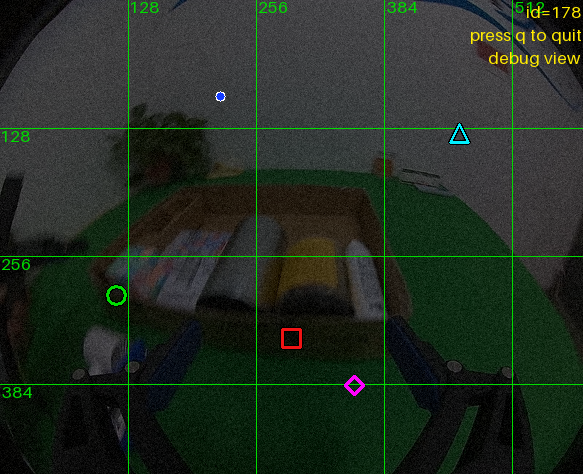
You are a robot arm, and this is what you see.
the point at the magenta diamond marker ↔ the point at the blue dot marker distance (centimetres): 96
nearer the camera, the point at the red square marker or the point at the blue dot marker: point at the red square marker
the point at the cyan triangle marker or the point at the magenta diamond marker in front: point at the magenta diamond marker
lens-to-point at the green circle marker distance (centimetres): 21
